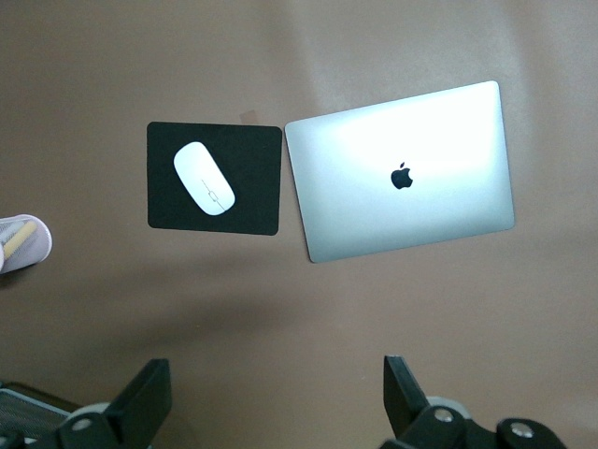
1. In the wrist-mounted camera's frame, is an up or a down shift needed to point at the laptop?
The gripper should go up.
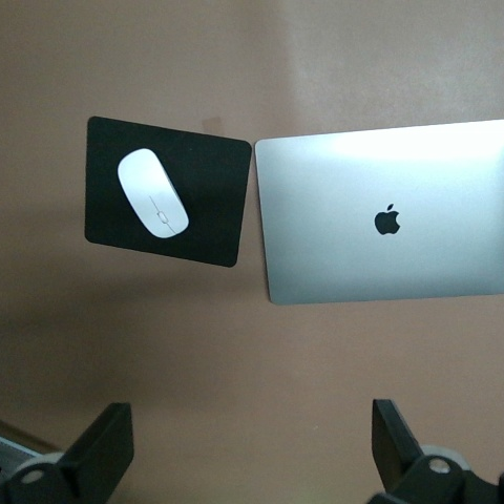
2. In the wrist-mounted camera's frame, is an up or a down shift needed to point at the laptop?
The gripper should go up.
